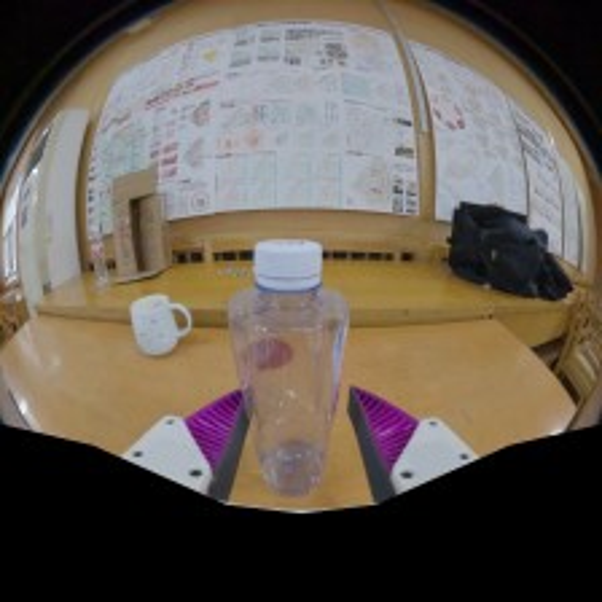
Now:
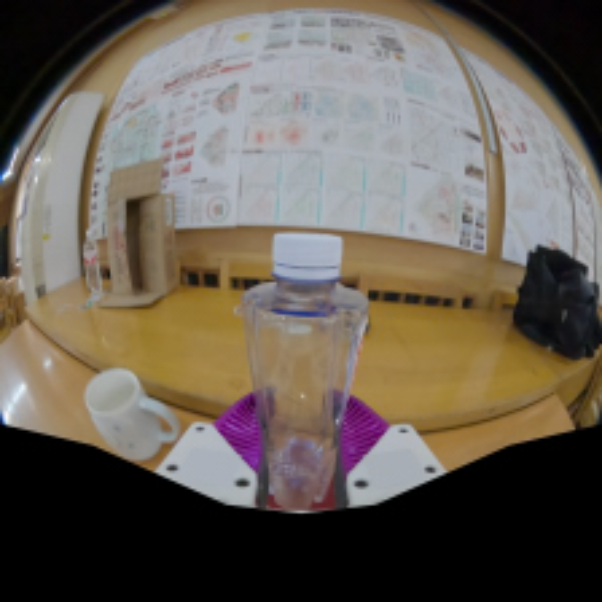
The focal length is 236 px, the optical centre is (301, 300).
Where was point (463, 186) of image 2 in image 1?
[393, 165]
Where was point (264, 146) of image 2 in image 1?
[232, 151]
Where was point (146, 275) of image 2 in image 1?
[147, 257]
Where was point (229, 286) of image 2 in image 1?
[212, 259]
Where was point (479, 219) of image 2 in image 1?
[410, 189]
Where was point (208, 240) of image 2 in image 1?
[193, 226]
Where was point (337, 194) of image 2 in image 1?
[289, 182]
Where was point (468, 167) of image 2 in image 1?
[398, 149]
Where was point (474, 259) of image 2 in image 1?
[408, 221]
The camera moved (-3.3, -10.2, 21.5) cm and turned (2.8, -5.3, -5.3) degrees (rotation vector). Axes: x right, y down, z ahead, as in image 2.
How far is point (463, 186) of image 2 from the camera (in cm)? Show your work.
Match in image 1: (393, 165)
Lens distortion: too large to triangulate
Depth ≈ 55.2 cm
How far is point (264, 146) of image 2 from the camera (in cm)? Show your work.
Match in image 1: (232, 151)
Lens distortion: too large to triangulate
Depth ≈ 59.0 cm
